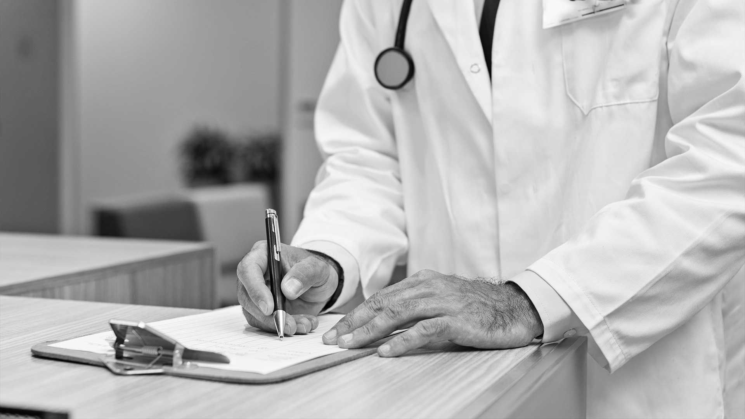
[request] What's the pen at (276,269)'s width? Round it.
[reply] 1 centimeter.
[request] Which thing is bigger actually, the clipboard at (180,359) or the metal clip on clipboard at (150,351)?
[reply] The clipboard.
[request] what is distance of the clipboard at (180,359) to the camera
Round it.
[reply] 106 centimeters.
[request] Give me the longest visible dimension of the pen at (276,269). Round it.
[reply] 14 centimeters.
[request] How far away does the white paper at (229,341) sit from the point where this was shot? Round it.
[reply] 117 centimeters.
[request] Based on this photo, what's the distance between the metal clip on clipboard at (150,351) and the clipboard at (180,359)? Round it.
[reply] 3 centimeters.
